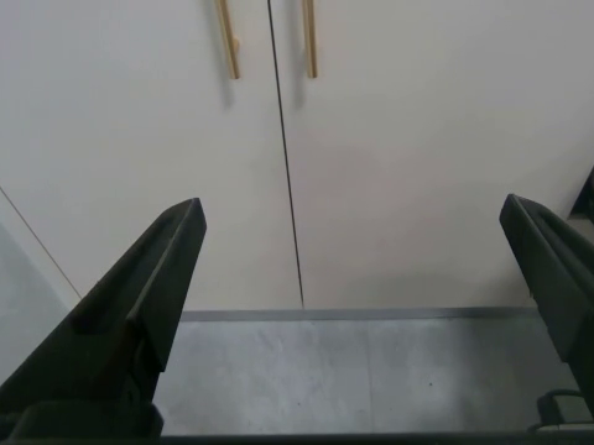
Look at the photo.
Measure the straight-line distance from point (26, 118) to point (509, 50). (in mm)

Roughly 557 mm in a straight line.

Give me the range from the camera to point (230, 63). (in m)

I'd say 0.417 m.

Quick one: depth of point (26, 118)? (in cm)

Roughly 49.4 cm.

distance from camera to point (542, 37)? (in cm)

Point (542, 37) sits about 40.6 cm away.

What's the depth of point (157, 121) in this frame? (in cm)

Depth: 49.5 cm.

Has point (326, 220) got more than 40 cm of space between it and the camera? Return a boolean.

true

